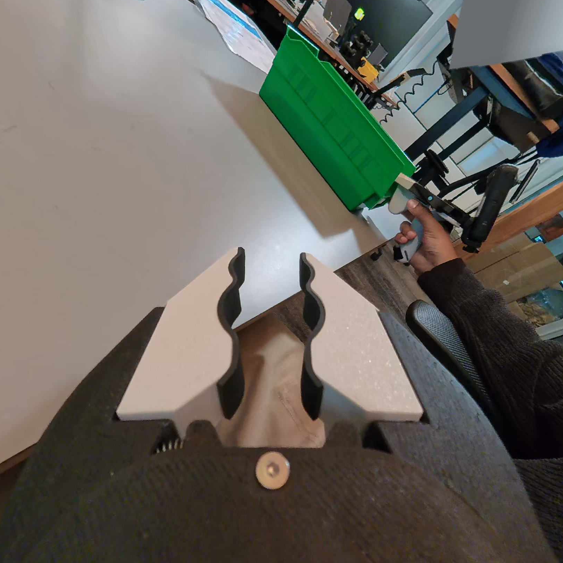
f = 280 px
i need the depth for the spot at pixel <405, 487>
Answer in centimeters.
Looks like 4.9 centimeters.
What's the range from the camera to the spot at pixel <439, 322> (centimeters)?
Estimated at 38.8 centimeters.
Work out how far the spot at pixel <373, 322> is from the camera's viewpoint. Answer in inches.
That's 3.5 inches.
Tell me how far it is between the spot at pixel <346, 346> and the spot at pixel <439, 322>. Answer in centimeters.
That's roughly 36.8 centimeters.
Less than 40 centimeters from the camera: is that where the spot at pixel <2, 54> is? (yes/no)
yes
